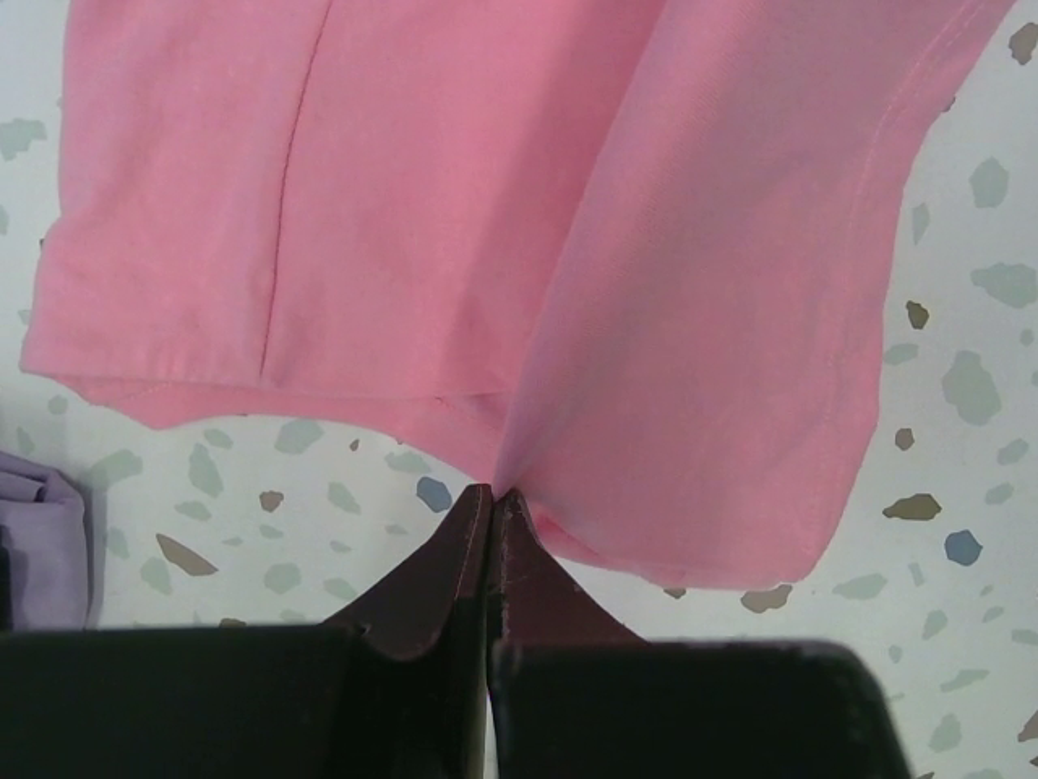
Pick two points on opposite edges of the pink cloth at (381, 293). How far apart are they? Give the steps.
Physical span ≈ 27.9 cm
Endpoints: (38, 293), (884, 293)
Span in pixels = 884 - 38 = 846 px
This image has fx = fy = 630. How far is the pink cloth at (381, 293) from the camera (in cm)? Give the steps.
Distance = focal length × physical span / span in pixels = 630 × 27.9 / 846 = 20.8 cm
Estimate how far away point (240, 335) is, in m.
0.222
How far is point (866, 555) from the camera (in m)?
0.234
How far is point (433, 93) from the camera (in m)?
0.191
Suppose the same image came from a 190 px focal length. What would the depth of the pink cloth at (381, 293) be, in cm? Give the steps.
Distance = focal length × physical span / span in pixels = 190 × 27.9 / 846 = 6.3 cm
